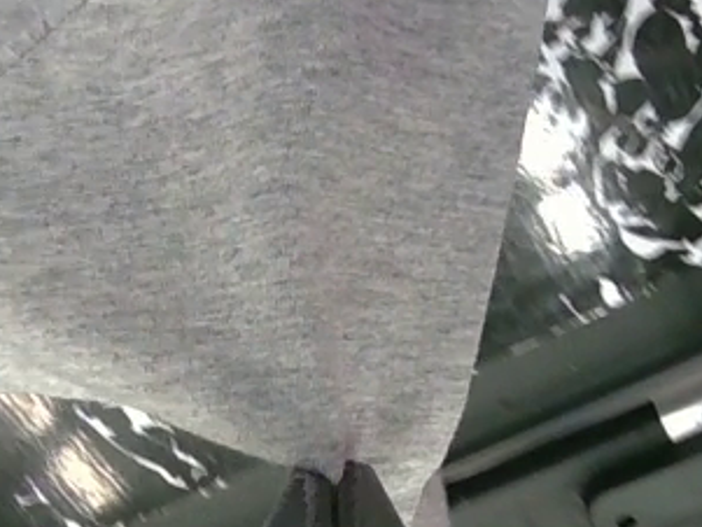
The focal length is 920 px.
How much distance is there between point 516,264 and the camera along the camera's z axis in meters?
0.257

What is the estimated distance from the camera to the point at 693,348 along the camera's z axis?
28.1 cm

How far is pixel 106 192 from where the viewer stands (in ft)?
0.666

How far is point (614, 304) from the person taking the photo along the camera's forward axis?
0.262m

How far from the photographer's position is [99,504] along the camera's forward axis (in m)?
0.296

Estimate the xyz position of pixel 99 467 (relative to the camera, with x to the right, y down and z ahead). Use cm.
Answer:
(-8.1, 6.6, 28.9)

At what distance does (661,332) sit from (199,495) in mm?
155

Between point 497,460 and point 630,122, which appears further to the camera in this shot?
point 497,460

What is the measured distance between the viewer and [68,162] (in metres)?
0.208

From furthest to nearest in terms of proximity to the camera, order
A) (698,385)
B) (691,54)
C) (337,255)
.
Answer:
(698,385) > (691,54) > (337,255)

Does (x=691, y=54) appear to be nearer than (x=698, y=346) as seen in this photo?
Yes

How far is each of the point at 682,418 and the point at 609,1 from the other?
5.04 inches

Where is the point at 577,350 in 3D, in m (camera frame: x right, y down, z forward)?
(0.068, 0.027, 0.274)

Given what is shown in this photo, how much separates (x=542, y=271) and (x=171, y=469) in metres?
0.132

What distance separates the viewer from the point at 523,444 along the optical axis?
0.297 meters

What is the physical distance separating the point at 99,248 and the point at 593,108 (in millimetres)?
128

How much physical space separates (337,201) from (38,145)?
7.7 cm

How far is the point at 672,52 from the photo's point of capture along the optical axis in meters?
0.232

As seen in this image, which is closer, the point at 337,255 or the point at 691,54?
the point at 337,255

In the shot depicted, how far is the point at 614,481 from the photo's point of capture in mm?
284

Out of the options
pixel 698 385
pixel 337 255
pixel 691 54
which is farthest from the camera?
pixel 698 385

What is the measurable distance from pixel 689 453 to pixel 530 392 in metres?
0.052

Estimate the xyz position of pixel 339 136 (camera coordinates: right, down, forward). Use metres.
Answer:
(-0.002, -0.024, 0.182)
